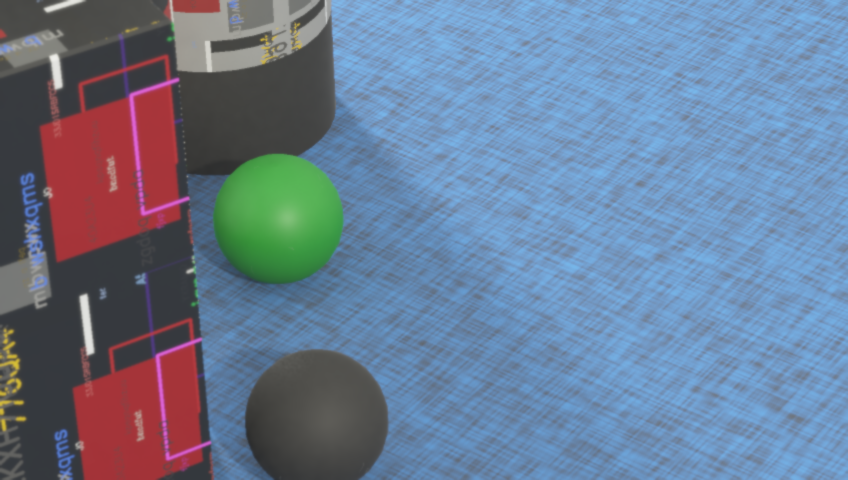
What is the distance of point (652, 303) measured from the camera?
0.812 m

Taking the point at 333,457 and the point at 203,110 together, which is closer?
the point at 333,457

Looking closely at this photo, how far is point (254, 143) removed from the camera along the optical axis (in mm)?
867

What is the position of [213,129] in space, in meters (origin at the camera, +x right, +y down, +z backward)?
(-0.068, -0.036, -0.861)

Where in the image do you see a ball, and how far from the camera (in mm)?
(278, 219), 797 mm

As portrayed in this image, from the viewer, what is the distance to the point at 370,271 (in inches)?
32.59

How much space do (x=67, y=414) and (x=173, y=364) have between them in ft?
0.088

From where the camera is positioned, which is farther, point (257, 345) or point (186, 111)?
point (186, 111)

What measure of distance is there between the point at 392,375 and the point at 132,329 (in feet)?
0.666

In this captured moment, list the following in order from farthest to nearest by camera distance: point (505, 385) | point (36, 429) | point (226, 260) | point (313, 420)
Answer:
point (226, 260), point (505, 385), point (313, 420), point (36, 429)

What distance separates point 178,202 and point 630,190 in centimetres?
30.4

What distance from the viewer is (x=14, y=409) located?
586mm

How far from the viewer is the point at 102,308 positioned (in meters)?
0.584

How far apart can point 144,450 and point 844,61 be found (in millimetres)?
387

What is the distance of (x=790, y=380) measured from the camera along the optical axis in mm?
780

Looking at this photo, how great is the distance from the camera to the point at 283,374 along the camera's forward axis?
0.727m

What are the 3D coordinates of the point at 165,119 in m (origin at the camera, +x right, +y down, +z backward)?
(-0.055, -0.026, -0.567)

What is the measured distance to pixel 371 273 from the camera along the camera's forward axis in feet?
2.713
